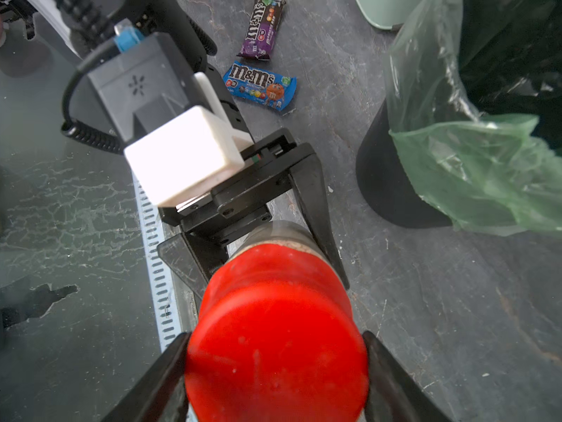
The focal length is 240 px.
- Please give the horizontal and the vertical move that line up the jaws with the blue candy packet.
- left by 31 millimeters and up by 84 millimeters
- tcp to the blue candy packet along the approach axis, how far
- around 390 millimeters
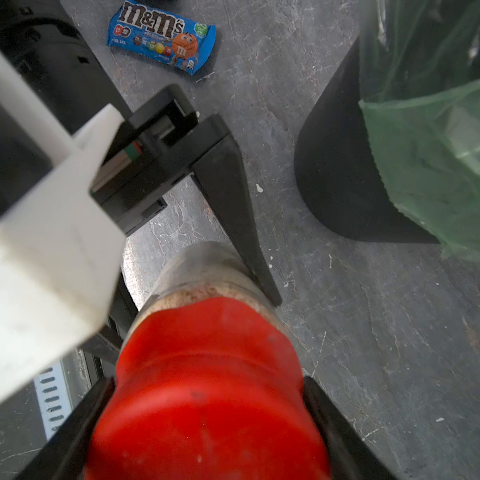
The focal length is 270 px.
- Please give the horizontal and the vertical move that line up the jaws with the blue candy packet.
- left by 54 millimeters and up by 144 millimeters
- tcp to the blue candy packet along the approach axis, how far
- around 325 millimeters
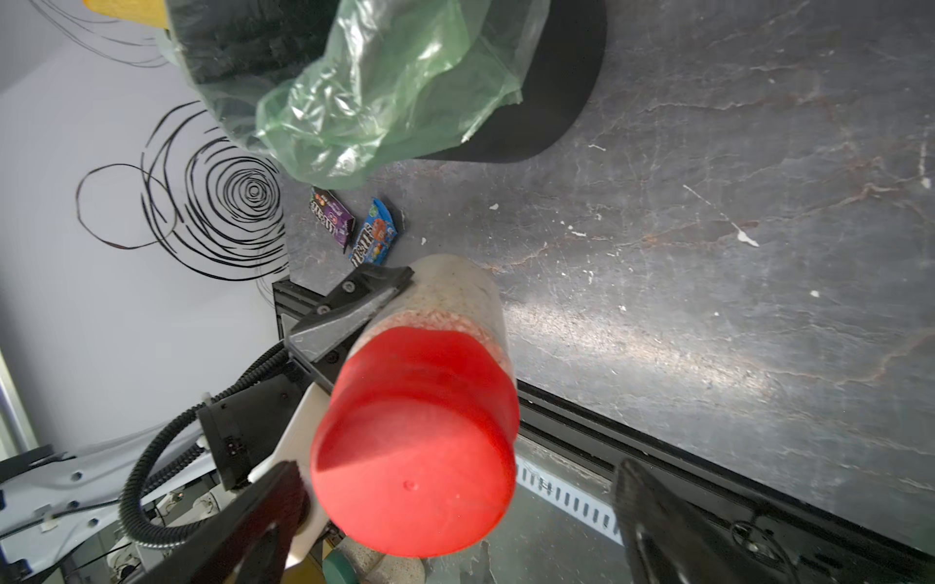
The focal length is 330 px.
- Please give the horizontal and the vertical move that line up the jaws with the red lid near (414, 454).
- left by 13 millimeters and up by 8 millimeters
